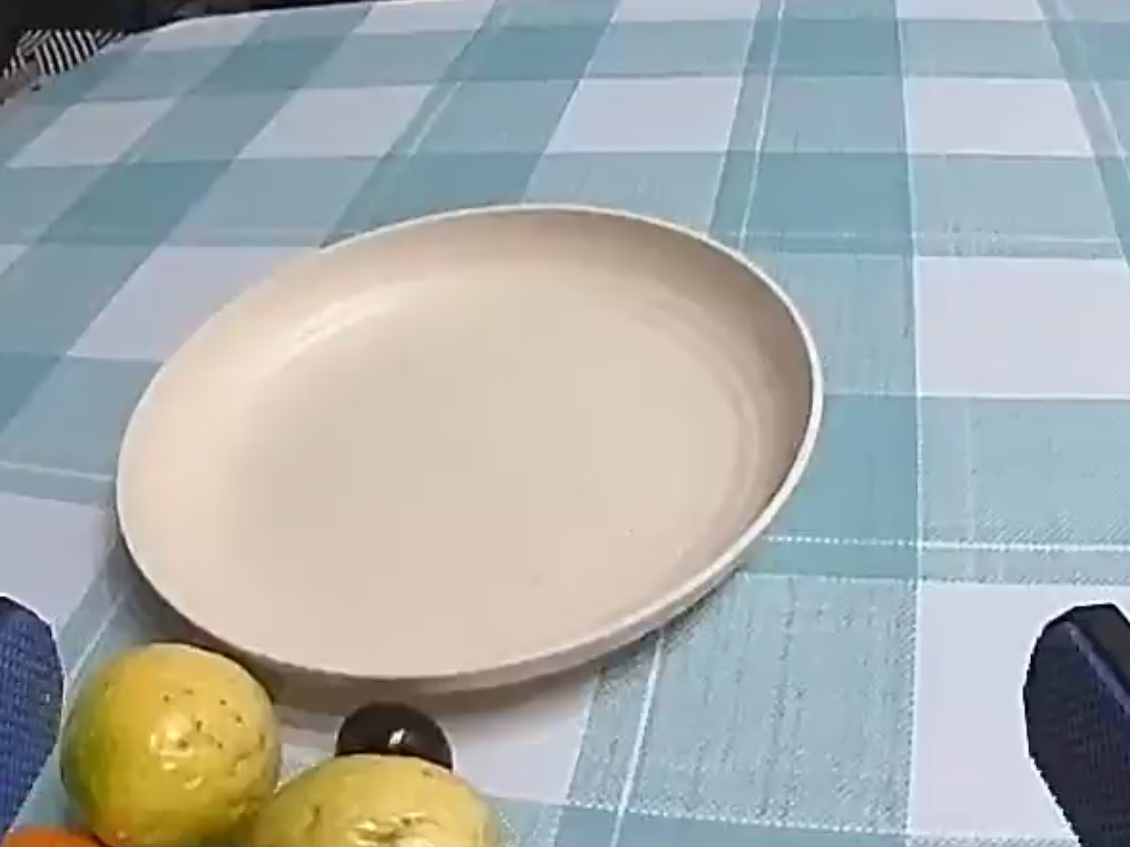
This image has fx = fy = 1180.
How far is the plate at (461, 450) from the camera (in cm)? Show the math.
Actual size ≈ 18.9 cm
Edge pixels: (129, 543), (816, 355)
Apparent size = √((816 - 129)² + (543 - 355)²) = 712 px
Depth = focal length · actual size / apparent size = 1180 · 18.9 / 712 = 31.3 cm
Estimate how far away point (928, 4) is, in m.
0.566
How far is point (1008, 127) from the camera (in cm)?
45.0
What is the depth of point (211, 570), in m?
0.296
